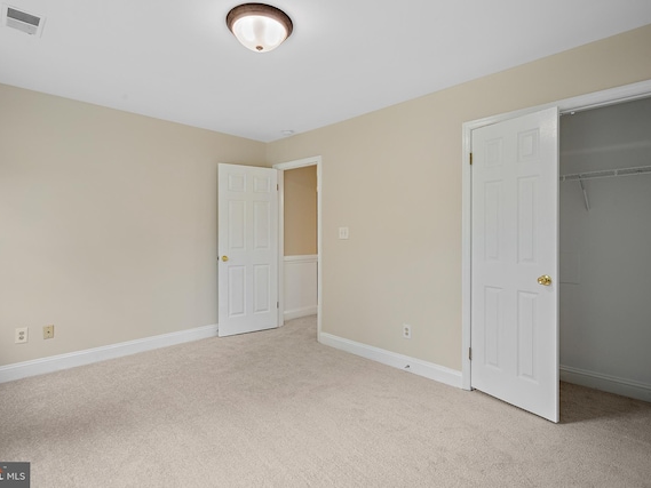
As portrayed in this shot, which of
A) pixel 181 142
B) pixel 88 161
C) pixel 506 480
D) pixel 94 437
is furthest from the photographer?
pixel 181 142

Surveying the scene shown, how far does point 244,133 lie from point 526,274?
3.42 metres

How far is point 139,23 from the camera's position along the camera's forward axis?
6.83 feet

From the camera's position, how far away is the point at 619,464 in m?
1.94

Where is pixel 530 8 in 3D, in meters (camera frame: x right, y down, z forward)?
(1.11, -1.28, 1.98)

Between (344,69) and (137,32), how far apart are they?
1.39 metres

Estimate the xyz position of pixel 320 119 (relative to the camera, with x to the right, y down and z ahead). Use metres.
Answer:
(-0.05, -1.33, 3.86)

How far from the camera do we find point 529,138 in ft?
8.09

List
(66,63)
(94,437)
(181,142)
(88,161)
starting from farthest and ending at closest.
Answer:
1. (181,142)
2. (88,161)
3. (66,63)
4. (94,437)

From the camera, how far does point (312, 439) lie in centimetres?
215

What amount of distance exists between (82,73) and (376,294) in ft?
10.2

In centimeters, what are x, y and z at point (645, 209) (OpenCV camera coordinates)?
(241, -26, 278)

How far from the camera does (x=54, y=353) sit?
10.4ft

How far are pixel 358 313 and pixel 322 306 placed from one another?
55cm

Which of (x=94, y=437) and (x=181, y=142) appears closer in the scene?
(x=94, y=437)

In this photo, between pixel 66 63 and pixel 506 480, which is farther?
pixel 66 63

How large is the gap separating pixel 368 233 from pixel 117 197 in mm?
2545

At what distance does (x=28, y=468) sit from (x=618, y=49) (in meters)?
4.10

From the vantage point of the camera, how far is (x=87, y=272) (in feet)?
11.0

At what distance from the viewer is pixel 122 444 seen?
2066 millimetres

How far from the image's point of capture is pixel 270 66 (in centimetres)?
265

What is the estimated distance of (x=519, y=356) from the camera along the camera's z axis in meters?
2.54

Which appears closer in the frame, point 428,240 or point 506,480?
point 506,480
